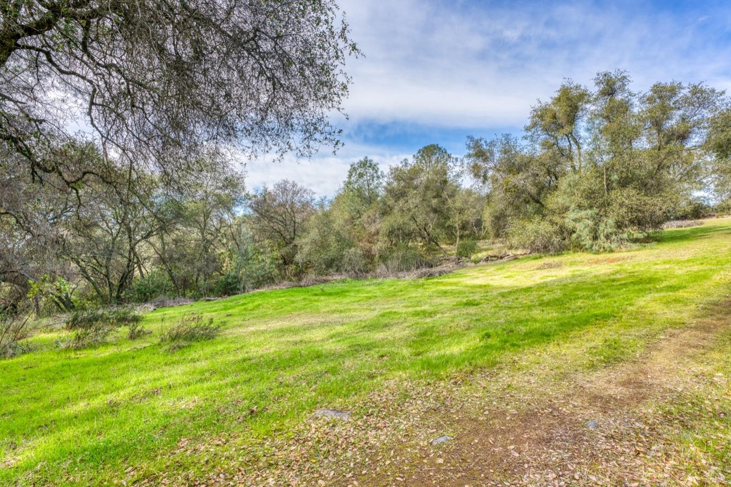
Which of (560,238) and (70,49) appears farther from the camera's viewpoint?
(560,238)

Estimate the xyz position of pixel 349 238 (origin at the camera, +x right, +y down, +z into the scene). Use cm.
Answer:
(-157, -49, 3108)

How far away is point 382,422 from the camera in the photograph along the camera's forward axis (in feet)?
13.3

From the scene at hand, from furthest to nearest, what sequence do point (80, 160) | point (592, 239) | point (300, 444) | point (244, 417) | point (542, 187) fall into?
point (542, 187)
point (592, 239)
point (80, 160)
point (244, 417)
point (300, 444)

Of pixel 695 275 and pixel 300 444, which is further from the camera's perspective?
pixel 695 275

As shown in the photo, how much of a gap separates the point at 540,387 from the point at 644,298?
6.96m

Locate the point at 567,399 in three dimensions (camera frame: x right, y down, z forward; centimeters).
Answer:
(272, 210, 417)

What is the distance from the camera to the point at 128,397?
5366mm

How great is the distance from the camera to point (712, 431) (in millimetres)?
3127

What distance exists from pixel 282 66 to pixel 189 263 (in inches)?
1027

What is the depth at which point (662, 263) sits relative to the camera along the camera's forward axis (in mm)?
13830

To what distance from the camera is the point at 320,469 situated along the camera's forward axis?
3.28 meters

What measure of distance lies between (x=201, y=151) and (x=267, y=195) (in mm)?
24728

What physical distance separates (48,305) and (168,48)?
2098cm

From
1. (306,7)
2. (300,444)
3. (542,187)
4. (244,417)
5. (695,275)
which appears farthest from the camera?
(542,187)

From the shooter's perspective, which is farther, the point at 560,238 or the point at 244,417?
the point at 560,238

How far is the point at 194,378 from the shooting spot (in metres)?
6.05

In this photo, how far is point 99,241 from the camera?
20.2 metres

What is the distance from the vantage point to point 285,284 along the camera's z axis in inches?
1055

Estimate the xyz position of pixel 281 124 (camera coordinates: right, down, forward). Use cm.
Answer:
(-166, -236, 622)

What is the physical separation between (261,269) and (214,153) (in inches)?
908

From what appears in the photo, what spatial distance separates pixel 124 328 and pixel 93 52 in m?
9.97

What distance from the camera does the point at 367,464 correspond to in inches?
129
